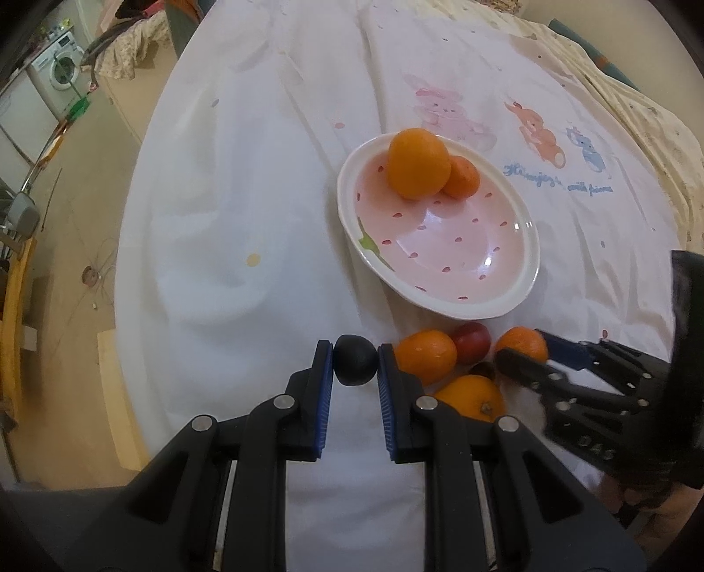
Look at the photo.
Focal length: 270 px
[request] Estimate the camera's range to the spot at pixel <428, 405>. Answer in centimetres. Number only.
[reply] 7.6
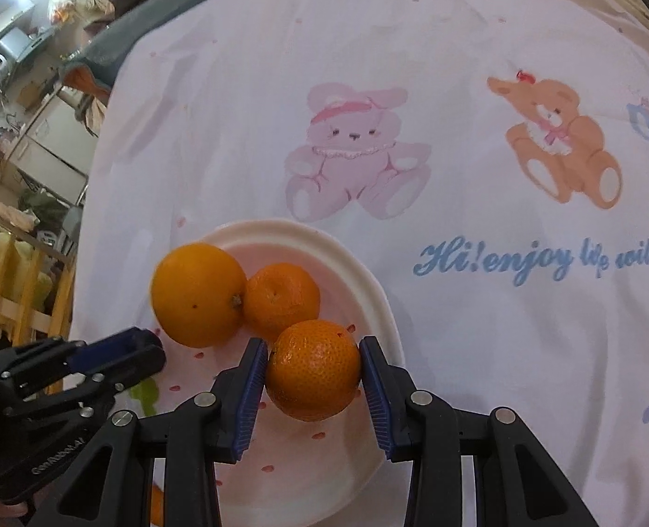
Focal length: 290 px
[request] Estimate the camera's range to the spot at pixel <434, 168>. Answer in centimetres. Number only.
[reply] 16.9
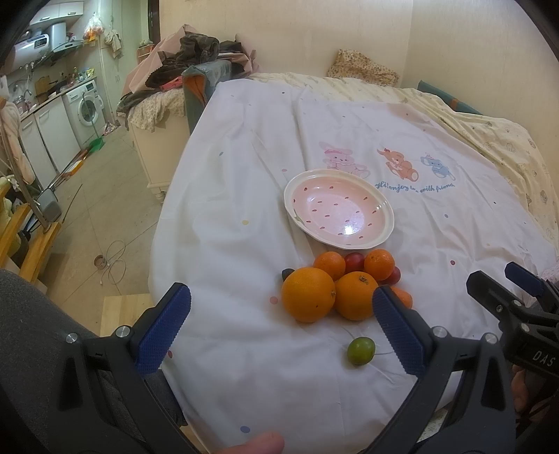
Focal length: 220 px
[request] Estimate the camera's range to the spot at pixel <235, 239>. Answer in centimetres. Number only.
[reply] 28.7
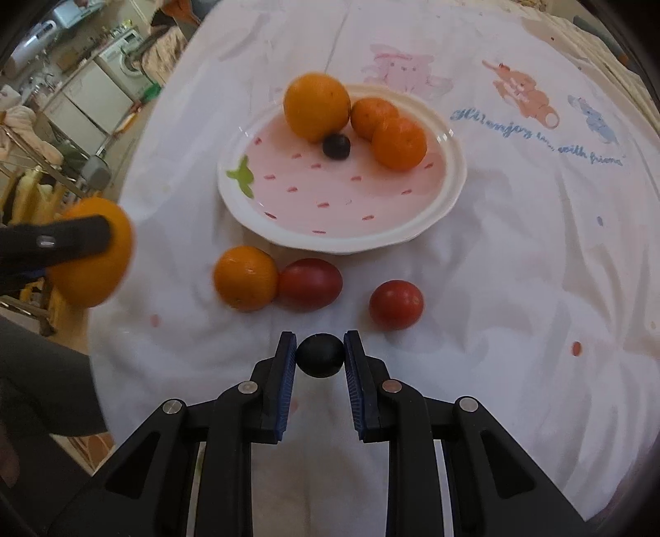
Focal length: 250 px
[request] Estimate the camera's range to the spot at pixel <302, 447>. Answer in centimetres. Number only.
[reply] 12.3
